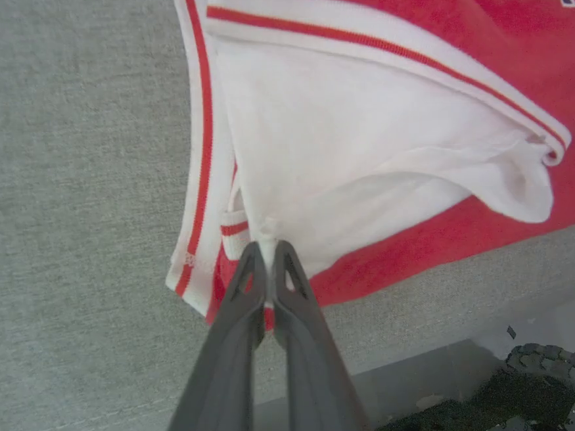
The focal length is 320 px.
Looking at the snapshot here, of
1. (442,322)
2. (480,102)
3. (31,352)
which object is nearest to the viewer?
(31,352)

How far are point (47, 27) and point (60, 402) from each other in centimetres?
14.3

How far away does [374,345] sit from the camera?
0.507 ft

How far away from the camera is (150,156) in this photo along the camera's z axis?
12.2cm

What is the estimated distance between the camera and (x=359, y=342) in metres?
0.153

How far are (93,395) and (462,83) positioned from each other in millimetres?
196

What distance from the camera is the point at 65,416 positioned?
0.122 meters

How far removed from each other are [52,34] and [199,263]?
0.103 metres

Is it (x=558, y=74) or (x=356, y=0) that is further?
(x=558, y=74)

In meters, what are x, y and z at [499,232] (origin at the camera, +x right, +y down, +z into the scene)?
(0.108, 0.009, 0.167)

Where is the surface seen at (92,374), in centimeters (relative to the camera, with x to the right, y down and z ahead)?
(-7.5, 6.1, 12.3)

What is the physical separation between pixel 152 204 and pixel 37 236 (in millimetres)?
42

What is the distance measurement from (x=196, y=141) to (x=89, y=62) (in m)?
0.049

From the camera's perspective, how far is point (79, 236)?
11.7 cm

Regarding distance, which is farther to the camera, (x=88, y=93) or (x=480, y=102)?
(x=480, y=102)

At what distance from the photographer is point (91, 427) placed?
125 millimetres

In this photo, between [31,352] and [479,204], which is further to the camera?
[479,204]

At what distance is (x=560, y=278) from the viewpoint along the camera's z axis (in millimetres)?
180

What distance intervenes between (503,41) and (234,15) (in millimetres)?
125

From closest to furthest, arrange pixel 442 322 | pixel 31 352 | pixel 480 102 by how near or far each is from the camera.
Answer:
1. pixel 31 352
2. pixel 480 102
3. pixel 442 322

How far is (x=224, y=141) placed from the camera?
0.123 metres

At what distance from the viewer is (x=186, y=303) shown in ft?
0.423

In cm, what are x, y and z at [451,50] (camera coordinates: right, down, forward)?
(7.0, -7.1, 13.6)
